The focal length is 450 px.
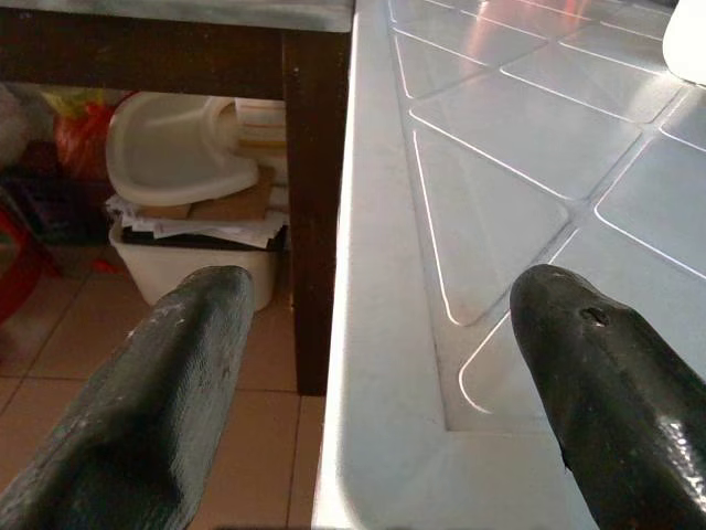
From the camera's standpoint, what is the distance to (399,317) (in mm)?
133

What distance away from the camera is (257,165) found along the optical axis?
91.4 centimetres

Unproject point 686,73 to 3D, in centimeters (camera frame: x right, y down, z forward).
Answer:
(22.5, -13.2, 30.8)

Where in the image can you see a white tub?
(188,254)

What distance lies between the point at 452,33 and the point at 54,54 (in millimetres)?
371

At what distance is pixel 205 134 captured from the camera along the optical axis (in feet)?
3.115

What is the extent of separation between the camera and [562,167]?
0.692 ft

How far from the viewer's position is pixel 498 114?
25.0cm

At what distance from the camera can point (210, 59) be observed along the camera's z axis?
42.6 cm

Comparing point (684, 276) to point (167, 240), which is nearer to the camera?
point (684, 276)

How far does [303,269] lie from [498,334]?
511mm

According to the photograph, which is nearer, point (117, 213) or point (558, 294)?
point (558, 294)

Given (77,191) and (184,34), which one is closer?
(184,34)

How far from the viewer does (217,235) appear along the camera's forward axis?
2.726 feet

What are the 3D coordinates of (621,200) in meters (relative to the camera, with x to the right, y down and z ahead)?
(0.114, -0.028, 0.194)

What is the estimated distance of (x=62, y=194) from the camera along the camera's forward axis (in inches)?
38.60
